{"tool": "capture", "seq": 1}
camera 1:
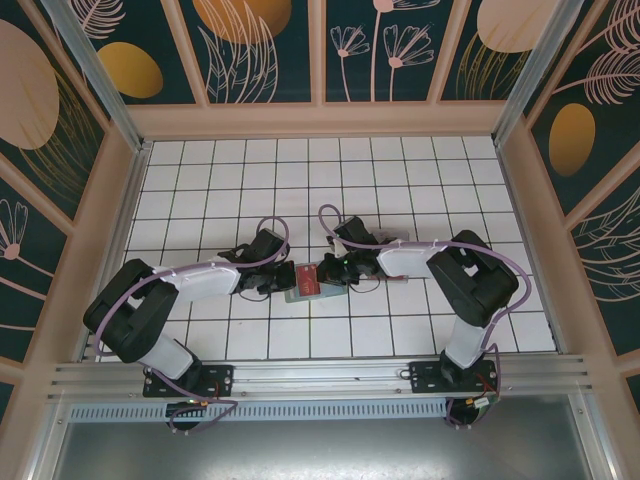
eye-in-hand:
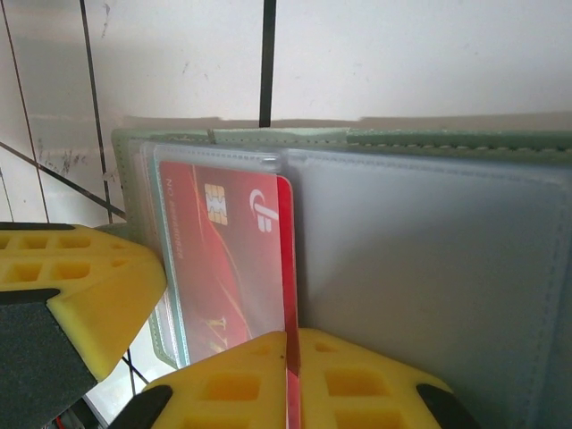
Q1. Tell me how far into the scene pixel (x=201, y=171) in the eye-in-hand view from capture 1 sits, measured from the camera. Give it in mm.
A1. The image puts pixel (x=201, y=171) in the eye-in-hand view from capture 1 at a depth of 102 mm.

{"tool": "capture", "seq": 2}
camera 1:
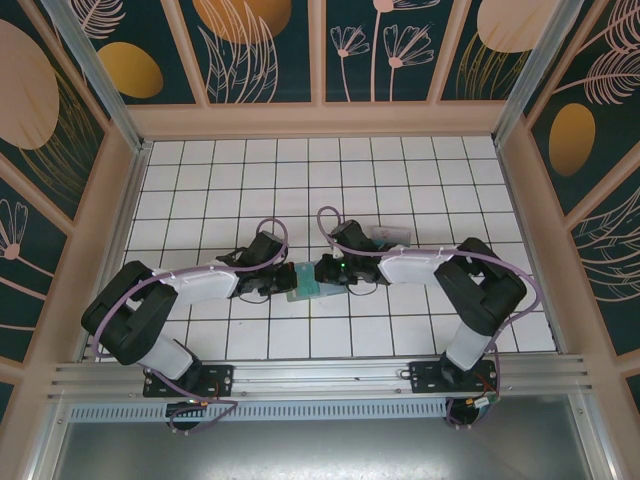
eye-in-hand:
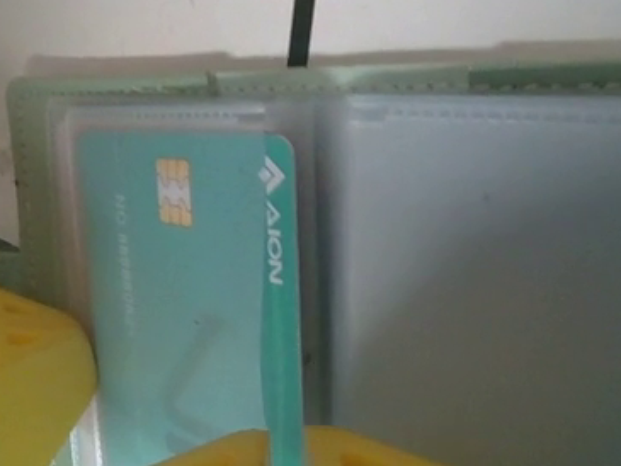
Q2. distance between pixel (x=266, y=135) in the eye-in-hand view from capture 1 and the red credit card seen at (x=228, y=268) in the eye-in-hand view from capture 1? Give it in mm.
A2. The vector from pixel (x=266, y=135) in the eye-in-hand view from capture 1 to the red credit card seen at (x=228, y=268) in the eye-in-hand view from capture 1 has a length of 40 mm.

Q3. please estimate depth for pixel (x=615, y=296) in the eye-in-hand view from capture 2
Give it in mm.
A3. Measured from the camera, pixel (x=615, y=296) in the eye-in-hand view from capture 2 is 81 mm away.

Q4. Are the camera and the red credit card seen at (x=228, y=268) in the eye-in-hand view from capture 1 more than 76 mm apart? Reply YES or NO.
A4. YES.

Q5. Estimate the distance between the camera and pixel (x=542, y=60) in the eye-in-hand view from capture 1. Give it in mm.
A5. The camera's distance to pixel (x=542, y=60) in the eye-in-hand view from capture 1 comes out to 52 mm.

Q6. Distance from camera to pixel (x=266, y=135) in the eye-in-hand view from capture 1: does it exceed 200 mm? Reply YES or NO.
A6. NO.

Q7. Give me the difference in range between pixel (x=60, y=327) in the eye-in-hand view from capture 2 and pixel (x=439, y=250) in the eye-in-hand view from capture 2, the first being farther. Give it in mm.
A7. The difference in camera distance, pixel (x=60, y=327) in the eye-in-hand view from capture 2 minus pixel (x=439, y=250) in the eye-in-hand view from capture 2, is 38 mm.

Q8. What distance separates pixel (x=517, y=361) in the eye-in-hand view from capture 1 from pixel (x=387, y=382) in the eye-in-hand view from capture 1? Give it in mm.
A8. Going straight from pixel (x=517, y=361) in the eye-in-hand view from capture 1 to pixel (x=387, y=382) in the eye-in-hand view from capture 1 covers 22 mm.

